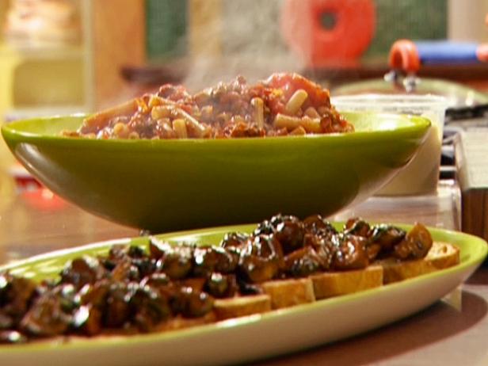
please estimate depth for the toasted bread slice @ column 421, row 265 1064 mm.
Depth ordering question: the white cup @ column 425, row 154 in front of the blue handle @ column 447, row 52 relative to the camera? Write 1 for yes and 0 for no. 1
How much distance separates the camera from the spot at column 283, row 242? 1057 mm.
Judging by depth only, is the spot at column 122, row 177 nearer to the viewer than the spot at column 127, row 275? Write 1 for yes and 0 for no. 0
So how far away from us is the spot at column 207, row 267 in this picture? 1012 mm.
need distance the white cup @ column 425, row 154 to the spot at column 122, row 177 354 mm.
